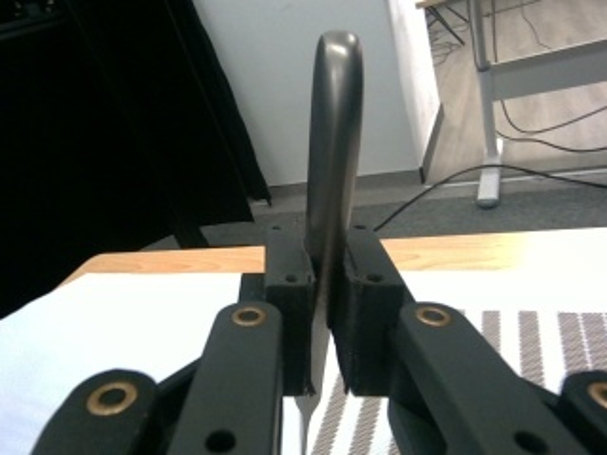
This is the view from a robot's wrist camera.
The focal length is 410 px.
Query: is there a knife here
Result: yep
